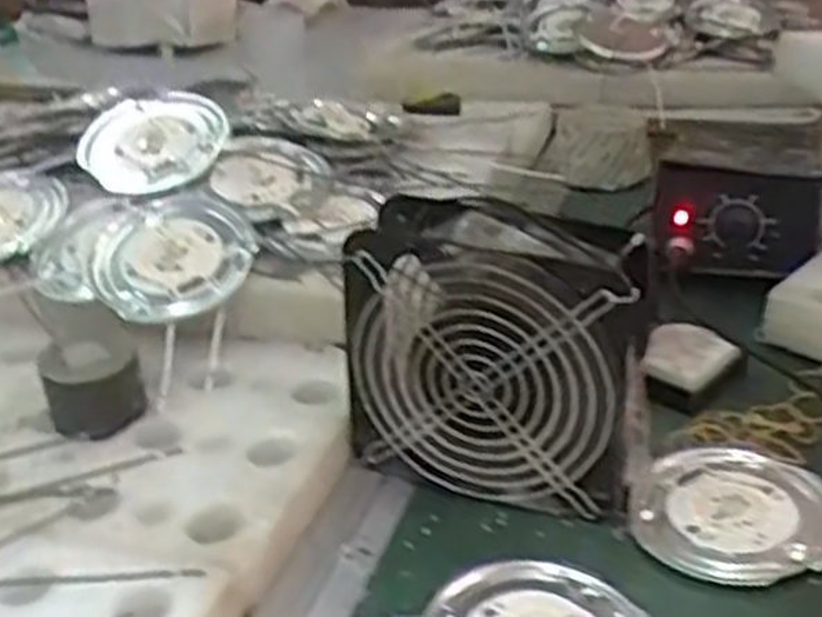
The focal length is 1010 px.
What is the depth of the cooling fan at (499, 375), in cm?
52.9
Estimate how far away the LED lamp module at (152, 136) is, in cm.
74.7
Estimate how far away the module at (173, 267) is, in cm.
65.9
